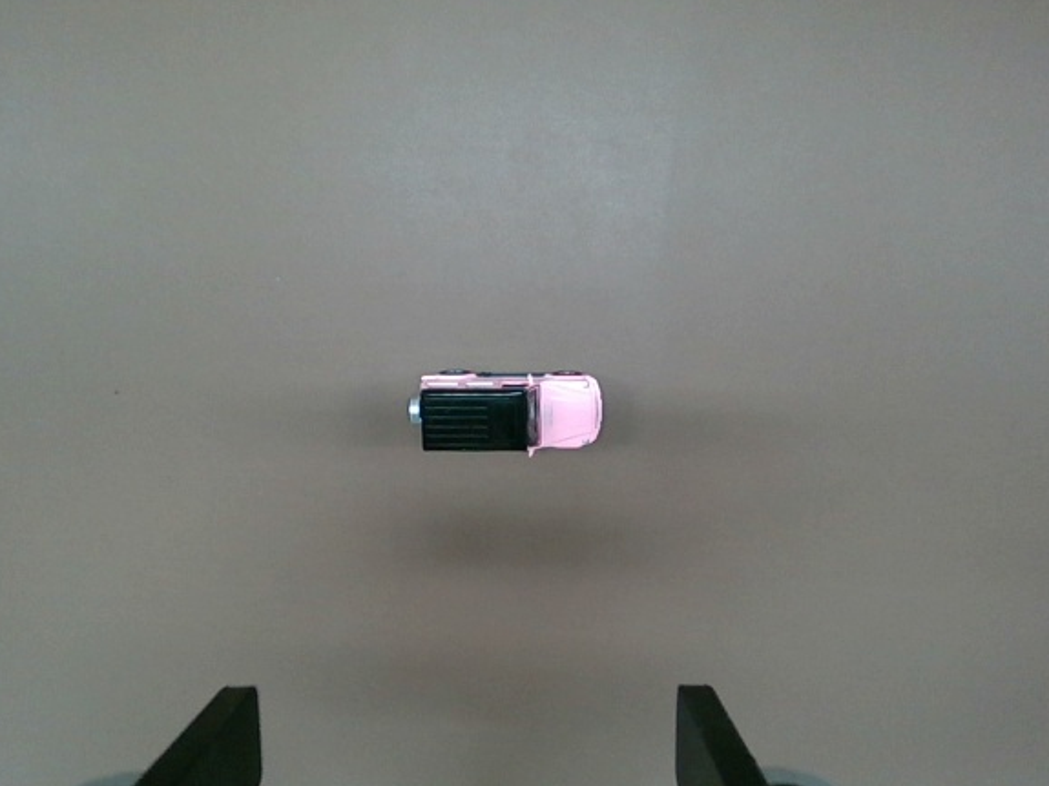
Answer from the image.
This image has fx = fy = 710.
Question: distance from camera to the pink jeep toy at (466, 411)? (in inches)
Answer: Approximately 18.3 in.

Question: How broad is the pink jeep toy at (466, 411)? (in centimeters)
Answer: About 5.3 cm, judging by the image.

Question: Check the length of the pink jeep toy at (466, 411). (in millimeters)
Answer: 129 mm.

